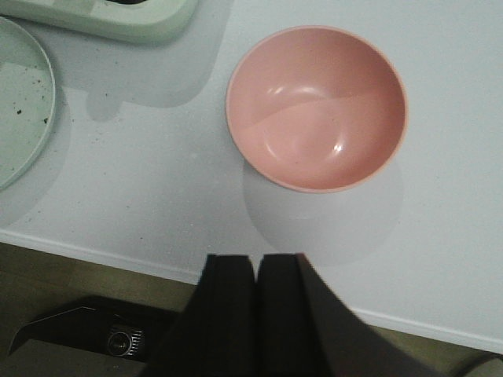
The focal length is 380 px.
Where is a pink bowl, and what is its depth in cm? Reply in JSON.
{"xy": [317, 107], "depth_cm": 33.4}
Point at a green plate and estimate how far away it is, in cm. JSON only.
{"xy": [27, 76], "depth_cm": 35.2}
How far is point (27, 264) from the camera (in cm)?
107.7
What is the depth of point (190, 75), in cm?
35.8
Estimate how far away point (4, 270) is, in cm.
107.2
